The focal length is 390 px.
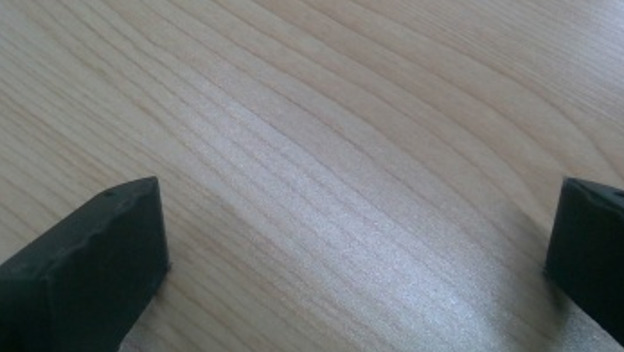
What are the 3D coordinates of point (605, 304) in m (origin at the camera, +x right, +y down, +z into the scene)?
(0.054, 0.024, 0.070)

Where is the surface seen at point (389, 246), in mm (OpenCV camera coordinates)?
(19, 18, 98)

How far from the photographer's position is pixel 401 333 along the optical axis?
9.0 centimetres

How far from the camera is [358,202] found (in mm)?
103

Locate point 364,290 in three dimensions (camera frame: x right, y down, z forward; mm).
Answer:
(13, 27, 94)

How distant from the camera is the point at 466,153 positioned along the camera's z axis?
4.27 inches

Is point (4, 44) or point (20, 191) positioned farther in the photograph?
point (4, 44)

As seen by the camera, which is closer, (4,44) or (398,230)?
(398,230)

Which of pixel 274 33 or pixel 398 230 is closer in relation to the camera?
pixel 398 230

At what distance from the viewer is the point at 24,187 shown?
0.354ft

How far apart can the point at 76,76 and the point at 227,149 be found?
0.188ft

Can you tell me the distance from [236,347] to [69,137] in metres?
0.077

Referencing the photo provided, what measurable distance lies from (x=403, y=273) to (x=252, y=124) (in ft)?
0.192

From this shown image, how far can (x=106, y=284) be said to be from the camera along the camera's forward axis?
6.5 cm

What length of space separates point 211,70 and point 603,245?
4.33 inches

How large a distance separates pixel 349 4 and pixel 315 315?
0.336ft

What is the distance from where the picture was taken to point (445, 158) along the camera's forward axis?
4.25 inches

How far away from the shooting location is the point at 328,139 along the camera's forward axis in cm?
11.2

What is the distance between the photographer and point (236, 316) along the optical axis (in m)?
0.092

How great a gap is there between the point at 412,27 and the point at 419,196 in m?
0.061

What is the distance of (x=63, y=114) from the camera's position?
0.118 metres
